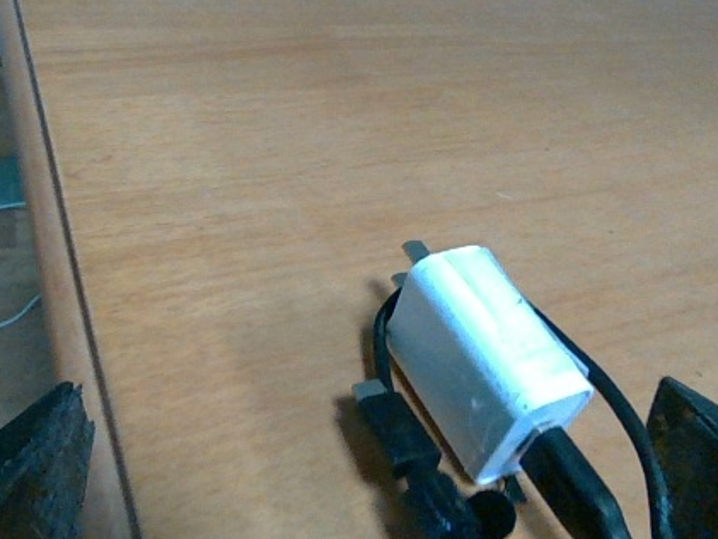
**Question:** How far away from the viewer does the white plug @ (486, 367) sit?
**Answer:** The distance between the lens and the white plug @ (486, 367) is 15.7cm.

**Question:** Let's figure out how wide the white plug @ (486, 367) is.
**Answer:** The white plug @ (486, 367) has a width of 5.0cm.

